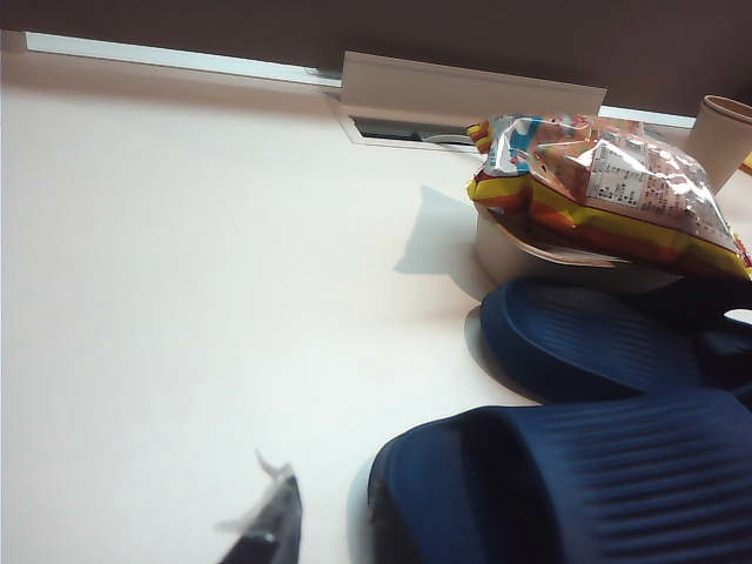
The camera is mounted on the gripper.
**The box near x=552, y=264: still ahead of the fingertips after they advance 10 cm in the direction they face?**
Yes.

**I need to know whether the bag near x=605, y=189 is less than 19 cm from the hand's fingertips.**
No.

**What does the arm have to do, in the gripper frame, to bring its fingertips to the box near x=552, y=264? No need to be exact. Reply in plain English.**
Using the gripper's own axes, the move from the fingertips to the box near x=552, y=264 is 11 cm to the right, 7 cm down and 24 cm forward.

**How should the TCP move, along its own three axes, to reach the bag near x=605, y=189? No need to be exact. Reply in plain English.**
Measured from the fingertips in the gripper's own frame, the bag near x=605, y=189 lies 14 cm to the right, 3 cm down and 24 cm forward.

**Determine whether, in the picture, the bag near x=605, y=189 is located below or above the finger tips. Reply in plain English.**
The bag near x=605, y=189 appears above the finger tips in the picture.

